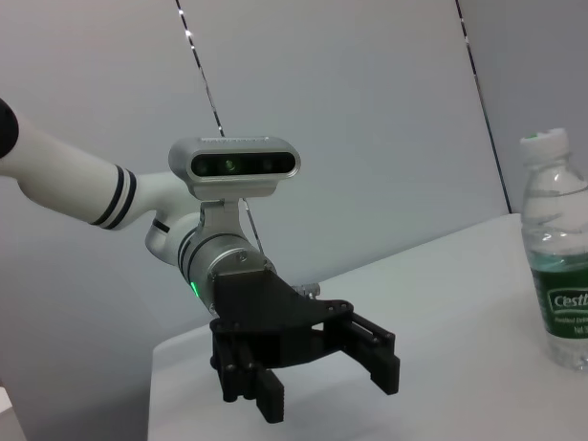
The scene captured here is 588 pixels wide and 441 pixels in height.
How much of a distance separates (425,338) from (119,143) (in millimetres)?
485

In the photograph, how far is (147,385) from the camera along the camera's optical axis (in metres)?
0.847

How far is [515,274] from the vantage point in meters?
0.662

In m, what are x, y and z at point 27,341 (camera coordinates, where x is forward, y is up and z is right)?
(0.805, -0.165, -0.365)

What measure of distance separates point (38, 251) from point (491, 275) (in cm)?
58.9

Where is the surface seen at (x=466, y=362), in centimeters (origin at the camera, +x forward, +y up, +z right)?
(49.7, -12.1, 14.7)

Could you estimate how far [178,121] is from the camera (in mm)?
806

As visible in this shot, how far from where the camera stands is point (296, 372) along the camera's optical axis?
579mm

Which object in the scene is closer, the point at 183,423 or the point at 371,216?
the point at 183,423

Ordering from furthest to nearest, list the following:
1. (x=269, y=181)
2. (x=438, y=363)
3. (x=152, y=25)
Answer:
(x=152, y=25)
(x=438, y=363)
(x=269, y=181)

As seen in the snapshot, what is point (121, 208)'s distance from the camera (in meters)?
0.524

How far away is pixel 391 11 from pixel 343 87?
13.0 centimetres

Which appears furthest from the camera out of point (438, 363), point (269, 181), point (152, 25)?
point (152, 25)

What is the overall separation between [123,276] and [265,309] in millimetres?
500

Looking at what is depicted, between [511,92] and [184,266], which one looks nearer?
[184,266]

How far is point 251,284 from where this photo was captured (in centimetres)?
41.2

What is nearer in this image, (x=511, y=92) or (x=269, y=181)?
(x=269, y=181)

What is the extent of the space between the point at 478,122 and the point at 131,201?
0.590 m

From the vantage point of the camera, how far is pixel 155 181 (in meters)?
0.544

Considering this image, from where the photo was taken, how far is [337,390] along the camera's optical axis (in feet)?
1.692

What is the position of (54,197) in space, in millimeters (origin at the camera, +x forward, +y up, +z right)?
(495, 19, -202)

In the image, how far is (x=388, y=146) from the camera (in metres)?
0.879

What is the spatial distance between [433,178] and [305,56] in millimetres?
271
